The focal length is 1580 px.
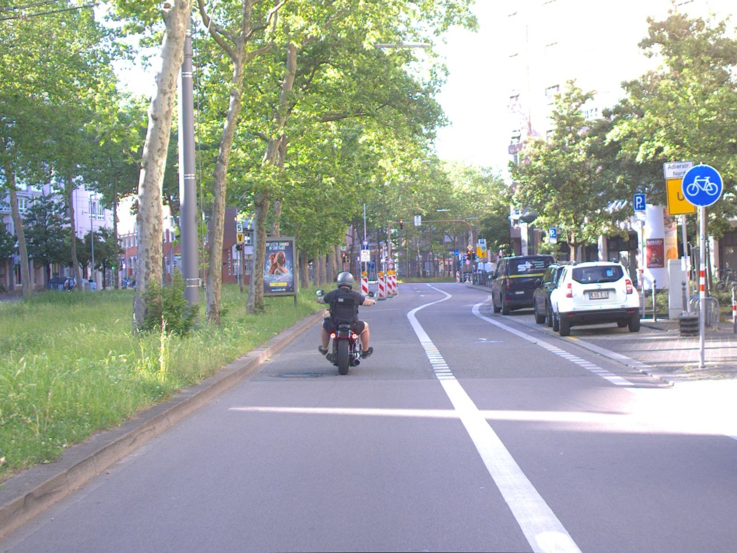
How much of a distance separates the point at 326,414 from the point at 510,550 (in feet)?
30.0

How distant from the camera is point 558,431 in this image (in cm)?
1562

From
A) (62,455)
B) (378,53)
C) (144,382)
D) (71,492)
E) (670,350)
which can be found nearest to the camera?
(71,492)

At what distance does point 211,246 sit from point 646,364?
9.62 metres

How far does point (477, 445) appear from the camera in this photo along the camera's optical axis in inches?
563

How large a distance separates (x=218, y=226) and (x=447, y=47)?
14.7 meters

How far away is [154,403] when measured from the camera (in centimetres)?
1643

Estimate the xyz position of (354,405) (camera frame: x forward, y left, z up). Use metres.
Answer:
(19.06, 0.17, -1.55)

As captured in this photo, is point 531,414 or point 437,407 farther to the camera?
point 437,407

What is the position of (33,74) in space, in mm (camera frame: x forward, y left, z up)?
(62435, 13189, 7897)

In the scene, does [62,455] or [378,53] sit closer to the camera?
[62,455]

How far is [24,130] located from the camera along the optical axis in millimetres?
60549

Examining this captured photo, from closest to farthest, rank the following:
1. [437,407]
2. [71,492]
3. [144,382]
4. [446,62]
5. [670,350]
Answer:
[71,492]
[144,382]
[437,407]
[670,350]
[446,62]

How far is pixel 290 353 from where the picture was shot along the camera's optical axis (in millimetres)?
31262

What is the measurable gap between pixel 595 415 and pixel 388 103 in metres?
41.1

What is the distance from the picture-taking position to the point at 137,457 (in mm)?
13502

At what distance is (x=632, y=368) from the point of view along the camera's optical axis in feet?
82.6

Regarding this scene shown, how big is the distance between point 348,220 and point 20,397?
182 feet

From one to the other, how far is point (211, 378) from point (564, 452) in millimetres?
8116

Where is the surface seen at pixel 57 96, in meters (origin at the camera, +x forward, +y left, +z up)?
(62.59, 12.28, 7.09)

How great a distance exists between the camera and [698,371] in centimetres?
2386

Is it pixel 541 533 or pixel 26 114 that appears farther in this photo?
pixel 26 114

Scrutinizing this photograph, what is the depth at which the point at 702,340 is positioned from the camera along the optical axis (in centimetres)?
3168
